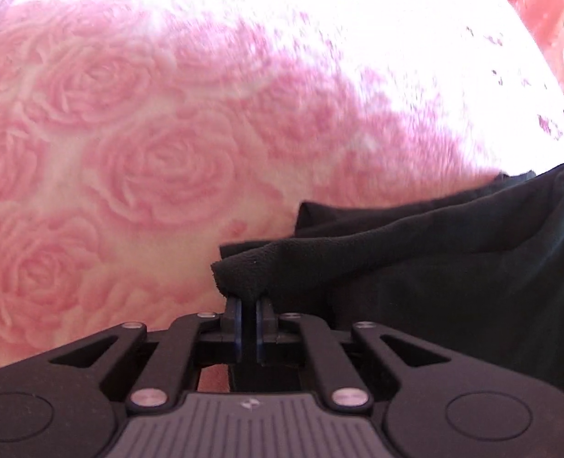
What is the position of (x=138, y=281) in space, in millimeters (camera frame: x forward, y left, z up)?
(212, 95, -35)

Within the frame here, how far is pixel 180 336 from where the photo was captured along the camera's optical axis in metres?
0.089

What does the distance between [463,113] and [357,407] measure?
33.0cm

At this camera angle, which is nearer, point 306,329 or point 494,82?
point 306,329

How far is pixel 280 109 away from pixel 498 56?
319 millimetres

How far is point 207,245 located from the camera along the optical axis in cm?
22.8

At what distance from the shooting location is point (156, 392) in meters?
0.060

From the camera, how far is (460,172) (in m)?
0.280

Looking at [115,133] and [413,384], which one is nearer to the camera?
[413,384]

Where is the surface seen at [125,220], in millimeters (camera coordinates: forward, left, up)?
(221, 109, 6)

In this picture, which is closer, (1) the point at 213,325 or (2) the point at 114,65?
(1) the point at 213,325

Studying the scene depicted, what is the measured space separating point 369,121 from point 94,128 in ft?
0.748

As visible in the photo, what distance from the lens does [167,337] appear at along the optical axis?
0.288 ft

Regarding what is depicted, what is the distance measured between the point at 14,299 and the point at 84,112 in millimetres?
162

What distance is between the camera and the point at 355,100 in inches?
10.98

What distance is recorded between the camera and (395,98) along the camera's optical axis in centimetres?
28.7

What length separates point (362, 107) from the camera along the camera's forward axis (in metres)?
0.278

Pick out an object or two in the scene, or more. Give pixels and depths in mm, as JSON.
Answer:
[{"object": "bed", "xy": [146, 162], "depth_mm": 235}]
